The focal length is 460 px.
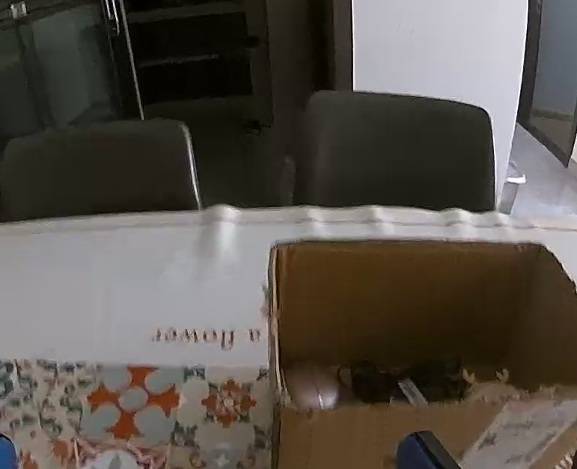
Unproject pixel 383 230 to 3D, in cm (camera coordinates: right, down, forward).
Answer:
(13.4, -0.9, 63.9)

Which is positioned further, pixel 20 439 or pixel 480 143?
pixel 480 143

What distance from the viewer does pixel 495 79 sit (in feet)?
4.58

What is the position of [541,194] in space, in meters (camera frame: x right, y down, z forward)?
(1.475, -0.281, 2.385)

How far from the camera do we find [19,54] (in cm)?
137.6

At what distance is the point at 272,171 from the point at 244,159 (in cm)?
73.1

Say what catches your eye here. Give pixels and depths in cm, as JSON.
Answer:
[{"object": "open cardboard box", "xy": [361, 455], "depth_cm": 25.1}]

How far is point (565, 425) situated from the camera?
0.25 m

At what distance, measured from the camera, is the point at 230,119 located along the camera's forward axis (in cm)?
308.6

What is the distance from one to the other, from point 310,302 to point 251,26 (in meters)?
1.43

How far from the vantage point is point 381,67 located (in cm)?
137.6

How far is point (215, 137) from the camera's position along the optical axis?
2811 mm

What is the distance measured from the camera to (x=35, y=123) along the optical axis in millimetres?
1547

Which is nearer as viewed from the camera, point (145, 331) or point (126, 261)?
point (145, 331)

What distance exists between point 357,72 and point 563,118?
2.86 m

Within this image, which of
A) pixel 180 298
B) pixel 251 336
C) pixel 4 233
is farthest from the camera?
pixel 4 233

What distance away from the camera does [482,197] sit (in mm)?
826

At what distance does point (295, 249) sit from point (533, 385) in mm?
242
